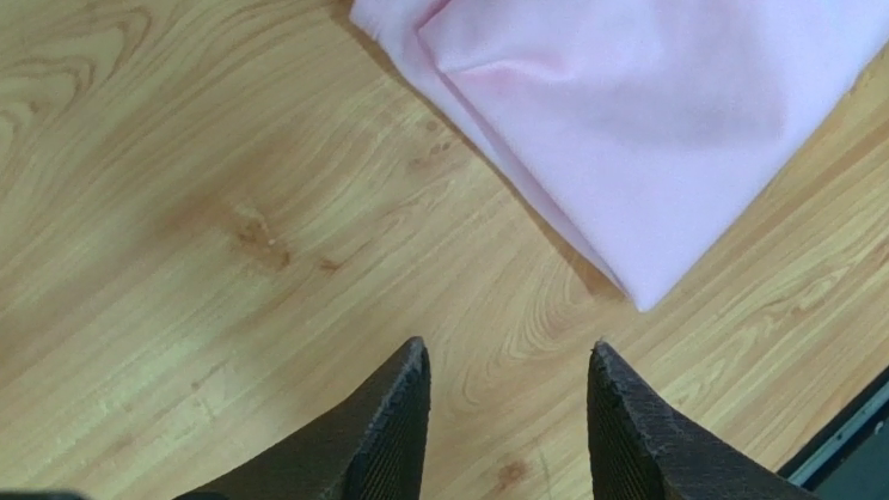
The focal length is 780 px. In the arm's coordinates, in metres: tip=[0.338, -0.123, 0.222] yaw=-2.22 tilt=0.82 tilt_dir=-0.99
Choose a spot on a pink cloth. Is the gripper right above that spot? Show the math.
Pink cloth: at (592, 10)
Spot straight below the gripper: (352, 249)
Offset right in the picture: about 0.102 m
Offset up in the picture: about 0.107 m
Picture right, in the arm's axes = (cos(yaw), sin(yaw)) = (cos(-2.22), sin(-2.22)) = (-0.605, -0.797)
Picture up, in the arm's axes = (-sin(yaw), cos(yaw)) = (0.797, -0.605)
Move = offset right * picture right + offset up * picture up = 0.102 * (-0.605, -0.797) + 0.107 * (0.797, -0.605) = (0.024, -0.146) m
New position = tip + move = (0.338, -0.123) + (0.024, -0.146) = (0.362, -0.269) m
Distance to move = sqrt(0.024^2 + (-0.146)^2) = 0.148 m
Lined up (within 0.02 m)? 0.148 >= 0.02, so no
